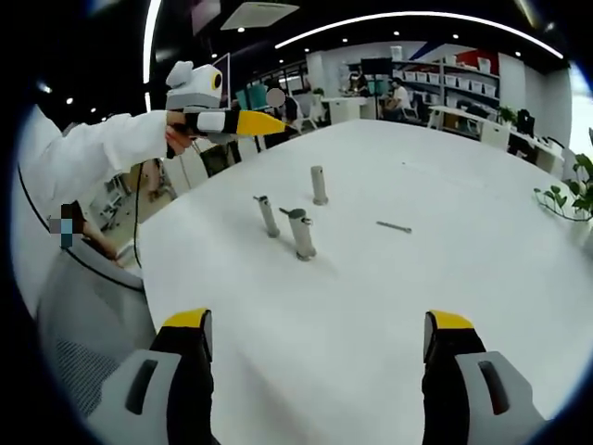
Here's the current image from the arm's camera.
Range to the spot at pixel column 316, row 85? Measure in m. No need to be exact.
about 4.46 m

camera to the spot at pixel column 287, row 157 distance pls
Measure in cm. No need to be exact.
about 58 cm

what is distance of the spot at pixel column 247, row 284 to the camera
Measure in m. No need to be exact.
about 0.23 m

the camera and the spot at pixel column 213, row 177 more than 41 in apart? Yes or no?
no

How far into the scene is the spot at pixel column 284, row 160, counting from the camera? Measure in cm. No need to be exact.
about 55 cm

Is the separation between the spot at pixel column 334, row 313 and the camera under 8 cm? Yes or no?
no

